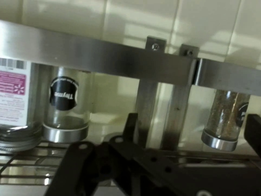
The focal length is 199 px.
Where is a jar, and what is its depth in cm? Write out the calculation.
Position in the image: (225, 116)
Edge pixels: (209, 115), (241, 124)
Size in pixels = √((241 - 209)² + (124 - 115)²) = 33 px
Actual size ≈ 3.9 cm
Depth = focal length · actual size / size in pixels = 199 · 3.9 / 33 = 23.5 cm
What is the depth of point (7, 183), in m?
0.161
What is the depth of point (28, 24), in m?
0.214
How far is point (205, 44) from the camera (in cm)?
26.2
